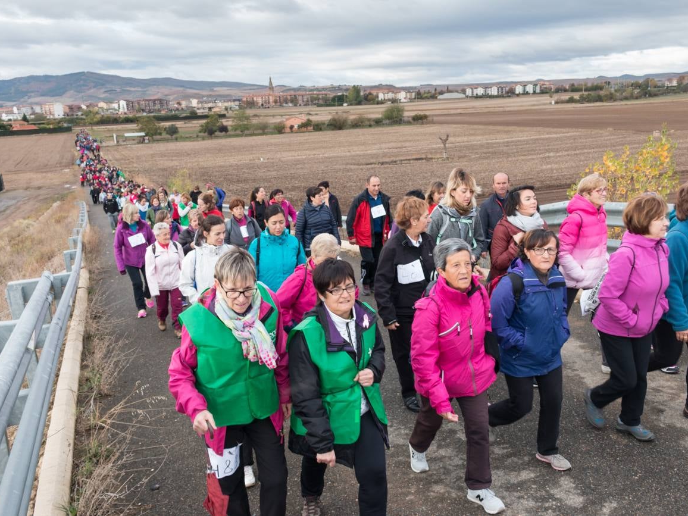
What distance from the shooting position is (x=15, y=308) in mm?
4511

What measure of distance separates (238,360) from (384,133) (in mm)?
69805

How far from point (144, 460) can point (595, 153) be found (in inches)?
1439

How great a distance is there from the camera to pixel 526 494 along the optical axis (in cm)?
369

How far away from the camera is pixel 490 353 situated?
12.2 ft

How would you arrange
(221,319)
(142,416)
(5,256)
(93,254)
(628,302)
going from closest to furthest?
(221,319) < (628,302) < (142,416) < (93,254) < (5,256)

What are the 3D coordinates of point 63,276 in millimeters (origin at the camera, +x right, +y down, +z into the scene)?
(-2967, 195, 5822)

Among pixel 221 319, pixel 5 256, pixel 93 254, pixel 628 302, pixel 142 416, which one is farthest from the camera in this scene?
pixel 5 256

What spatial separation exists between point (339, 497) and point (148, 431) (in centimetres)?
197

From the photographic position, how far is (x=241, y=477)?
10.8 ft

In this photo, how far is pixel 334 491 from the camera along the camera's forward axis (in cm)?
390

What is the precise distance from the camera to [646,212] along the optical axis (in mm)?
3950

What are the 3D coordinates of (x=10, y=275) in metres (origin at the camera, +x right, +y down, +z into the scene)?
(-8.29, 0.43, 13.65)

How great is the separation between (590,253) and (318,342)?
3208 mm

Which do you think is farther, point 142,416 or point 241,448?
point 142,416

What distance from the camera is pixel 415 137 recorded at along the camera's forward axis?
60651 mm

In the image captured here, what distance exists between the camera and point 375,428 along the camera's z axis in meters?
3.25

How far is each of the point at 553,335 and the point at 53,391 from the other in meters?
4.91

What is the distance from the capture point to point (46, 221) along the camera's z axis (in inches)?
975

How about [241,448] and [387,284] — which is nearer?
[241,448]

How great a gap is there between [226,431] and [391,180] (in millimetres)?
25768

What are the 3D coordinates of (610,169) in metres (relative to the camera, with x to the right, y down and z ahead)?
(3.97, -1.32, 8.19)
